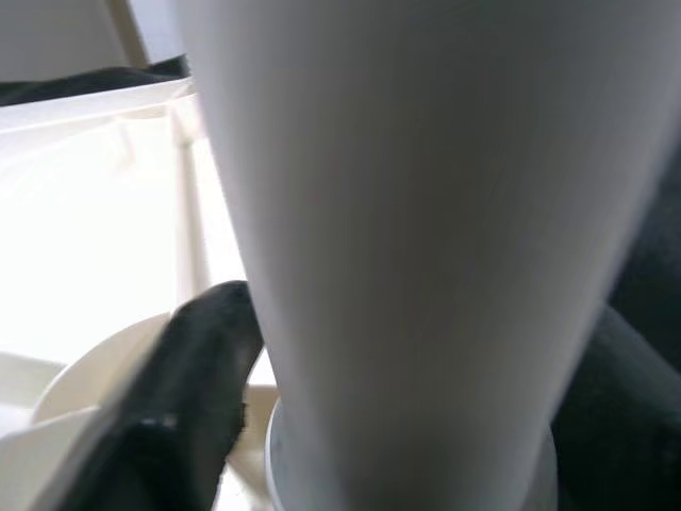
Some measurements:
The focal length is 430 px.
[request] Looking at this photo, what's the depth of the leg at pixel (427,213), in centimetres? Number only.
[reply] 4.8
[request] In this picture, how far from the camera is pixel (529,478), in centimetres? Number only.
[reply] 6.7
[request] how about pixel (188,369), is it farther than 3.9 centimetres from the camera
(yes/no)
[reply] yes
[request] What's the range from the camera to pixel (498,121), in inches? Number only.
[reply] 1.7
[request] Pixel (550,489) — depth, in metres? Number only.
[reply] 0.068
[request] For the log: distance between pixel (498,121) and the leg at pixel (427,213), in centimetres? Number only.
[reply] 1.2
